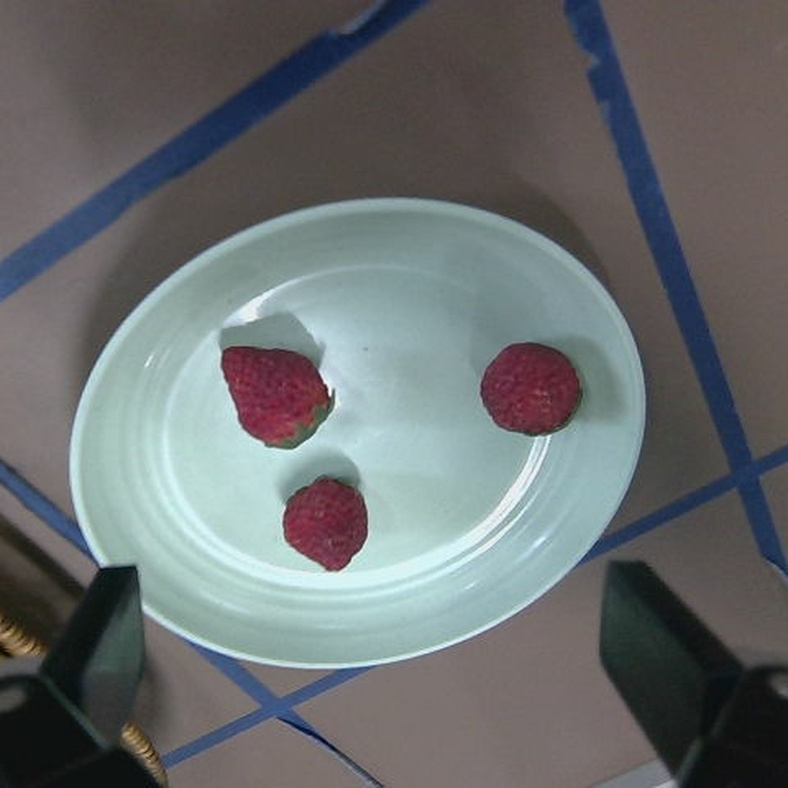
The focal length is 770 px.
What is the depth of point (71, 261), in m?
0.234
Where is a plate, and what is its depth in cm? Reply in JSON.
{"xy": [403, 294], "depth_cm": 24.6}
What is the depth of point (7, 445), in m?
0.267
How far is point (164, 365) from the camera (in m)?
0.243
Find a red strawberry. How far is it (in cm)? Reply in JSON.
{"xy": [529, 384], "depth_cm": 24.7}
